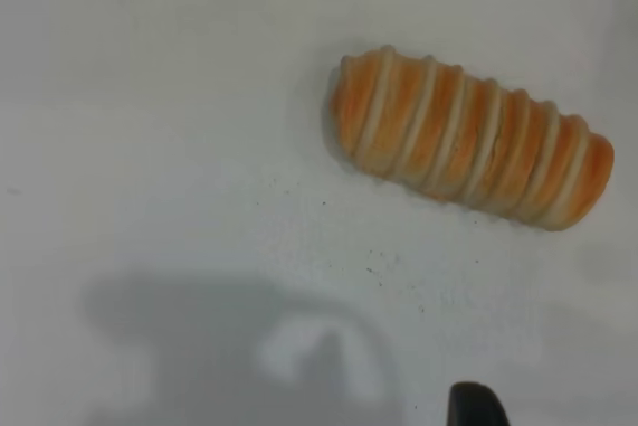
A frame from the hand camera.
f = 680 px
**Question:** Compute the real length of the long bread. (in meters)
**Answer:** 0.134

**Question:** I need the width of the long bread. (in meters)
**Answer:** 0.059

